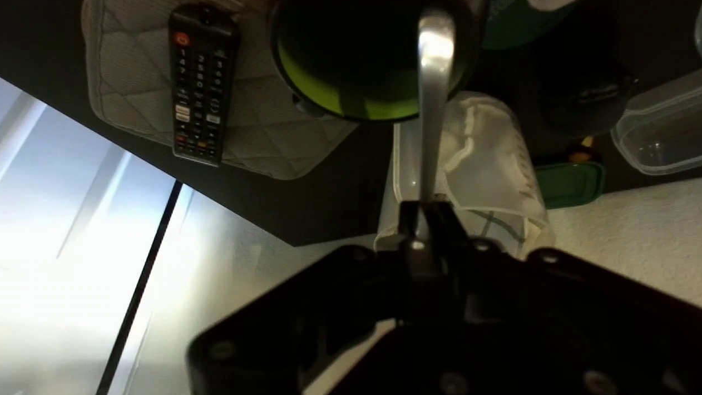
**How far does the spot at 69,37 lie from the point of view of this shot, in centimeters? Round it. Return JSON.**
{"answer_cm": 34}

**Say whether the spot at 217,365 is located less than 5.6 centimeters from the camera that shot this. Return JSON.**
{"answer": false}

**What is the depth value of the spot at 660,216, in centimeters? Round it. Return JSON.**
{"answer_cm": 45}

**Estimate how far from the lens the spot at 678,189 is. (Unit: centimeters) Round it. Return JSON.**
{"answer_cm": 46}

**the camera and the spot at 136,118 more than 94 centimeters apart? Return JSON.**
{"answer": false}

